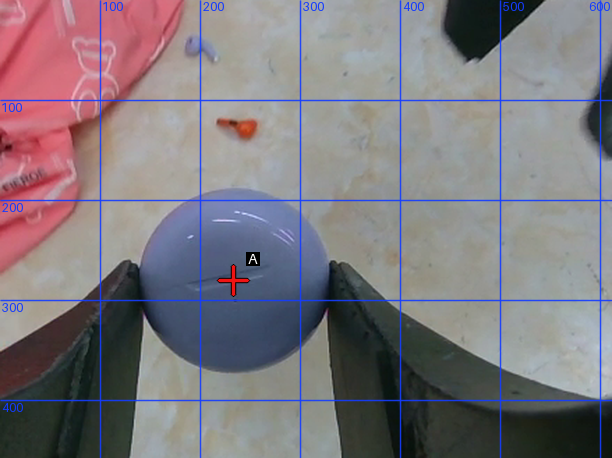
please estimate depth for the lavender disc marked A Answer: Estimated at 12.9cm.
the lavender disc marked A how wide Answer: Roughly 4.6cm.
